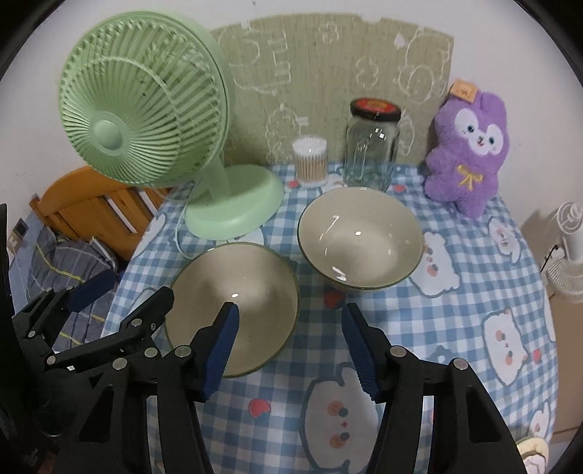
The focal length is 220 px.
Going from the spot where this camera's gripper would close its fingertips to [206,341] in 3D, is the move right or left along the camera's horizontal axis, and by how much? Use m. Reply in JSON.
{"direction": "left", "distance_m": 0.035}

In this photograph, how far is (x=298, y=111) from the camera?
31.8 cm

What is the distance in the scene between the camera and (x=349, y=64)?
23.9cm

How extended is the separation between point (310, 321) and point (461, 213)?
0.985 ft

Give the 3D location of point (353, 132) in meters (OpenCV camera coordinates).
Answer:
(0.086, -0.158, 0.261)

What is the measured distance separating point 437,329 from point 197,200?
388mm

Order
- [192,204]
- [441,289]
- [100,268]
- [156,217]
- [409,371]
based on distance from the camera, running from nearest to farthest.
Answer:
[409,371] < [441,289] < [192,204] < [156,217] < [100,268]

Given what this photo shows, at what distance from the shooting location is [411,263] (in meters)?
0.18

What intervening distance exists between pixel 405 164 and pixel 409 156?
0.061ft

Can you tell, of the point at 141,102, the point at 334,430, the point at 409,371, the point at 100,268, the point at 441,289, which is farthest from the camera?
the point at 100,268

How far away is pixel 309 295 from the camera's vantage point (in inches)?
9.73

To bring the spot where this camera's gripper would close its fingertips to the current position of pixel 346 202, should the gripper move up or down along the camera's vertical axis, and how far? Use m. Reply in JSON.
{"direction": "up", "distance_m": 0.091}

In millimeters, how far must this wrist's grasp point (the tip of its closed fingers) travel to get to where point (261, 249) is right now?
91

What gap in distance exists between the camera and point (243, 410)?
179mm

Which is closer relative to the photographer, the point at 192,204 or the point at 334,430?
the point at 334,430

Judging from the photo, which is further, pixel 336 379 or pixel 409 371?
pixel 336 379

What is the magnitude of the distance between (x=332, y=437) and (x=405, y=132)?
0.45 m

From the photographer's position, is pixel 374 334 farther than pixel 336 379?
No

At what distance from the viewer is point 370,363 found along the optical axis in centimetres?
7.3

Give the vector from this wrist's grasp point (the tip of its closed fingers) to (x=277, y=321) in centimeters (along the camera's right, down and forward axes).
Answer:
(-1.2, 2.7, 6.4)

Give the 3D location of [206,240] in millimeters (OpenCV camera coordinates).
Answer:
(-123, -16, 317)

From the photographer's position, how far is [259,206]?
1.056ft

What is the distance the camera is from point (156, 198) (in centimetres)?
45.5

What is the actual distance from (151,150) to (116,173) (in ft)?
0.22

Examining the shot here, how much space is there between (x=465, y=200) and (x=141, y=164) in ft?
1.41

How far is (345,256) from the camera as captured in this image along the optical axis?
242 mm

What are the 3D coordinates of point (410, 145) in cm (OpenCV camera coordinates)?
(22.0, -19.1, 33.4)
